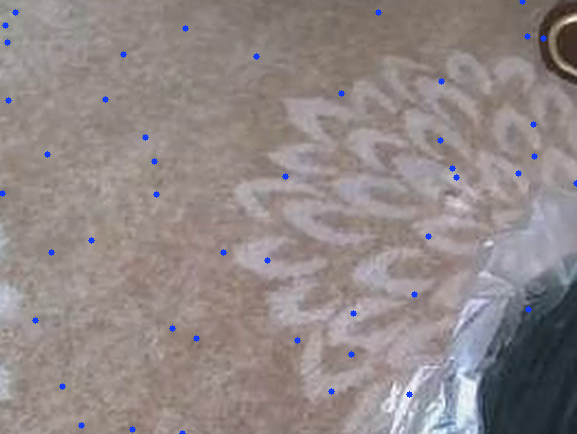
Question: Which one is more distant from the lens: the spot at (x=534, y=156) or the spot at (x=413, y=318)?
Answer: spot at (x=534, y=156)

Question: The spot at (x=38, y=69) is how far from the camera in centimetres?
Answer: 63.4

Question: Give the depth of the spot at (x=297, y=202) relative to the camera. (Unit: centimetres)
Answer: 58.1

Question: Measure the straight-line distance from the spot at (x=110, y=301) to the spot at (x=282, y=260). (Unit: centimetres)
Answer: 10.7

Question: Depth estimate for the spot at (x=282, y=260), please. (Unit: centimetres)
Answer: 54.4

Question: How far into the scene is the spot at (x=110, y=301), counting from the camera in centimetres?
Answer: 50.7

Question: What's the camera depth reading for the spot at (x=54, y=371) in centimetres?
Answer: 47.0

